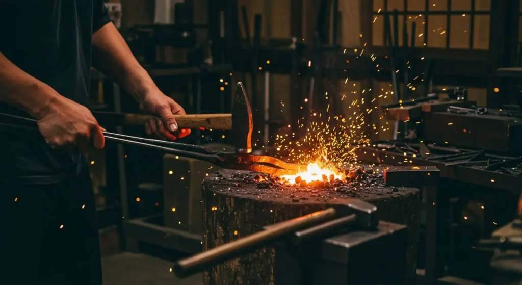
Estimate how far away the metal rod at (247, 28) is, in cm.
612.5
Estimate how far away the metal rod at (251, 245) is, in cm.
128.9
